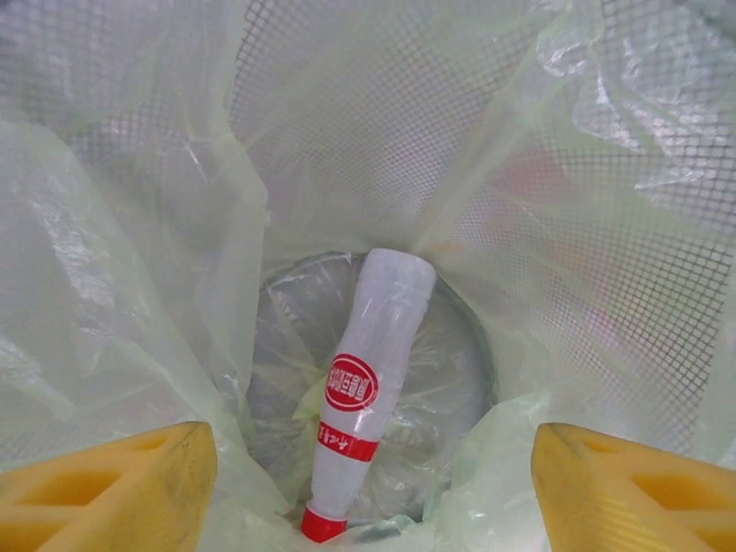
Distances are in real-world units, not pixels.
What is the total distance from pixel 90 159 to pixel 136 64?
33 mm

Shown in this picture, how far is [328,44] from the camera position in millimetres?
137

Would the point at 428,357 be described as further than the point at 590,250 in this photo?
Yes

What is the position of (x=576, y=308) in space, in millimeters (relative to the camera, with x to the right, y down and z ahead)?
(95, 15, 206)

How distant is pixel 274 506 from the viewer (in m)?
0.328

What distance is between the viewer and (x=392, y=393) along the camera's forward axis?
31.5 cm

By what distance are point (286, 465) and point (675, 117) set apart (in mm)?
320

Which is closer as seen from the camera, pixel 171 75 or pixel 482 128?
pixel 171 75

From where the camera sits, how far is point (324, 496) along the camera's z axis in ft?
1.012

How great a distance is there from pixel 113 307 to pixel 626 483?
14.6 cm

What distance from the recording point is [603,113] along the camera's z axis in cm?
13.5

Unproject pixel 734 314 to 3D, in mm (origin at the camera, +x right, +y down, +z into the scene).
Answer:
(102, 11, 124)

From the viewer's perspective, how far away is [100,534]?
0.061 metres

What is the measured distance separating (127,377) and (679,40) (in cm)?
19.6

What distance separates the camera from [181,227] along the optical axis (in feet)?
0.596

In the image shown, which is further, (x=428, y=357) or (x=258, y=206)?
(x=428, y=357)

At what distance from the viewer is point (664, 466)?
0.229ft
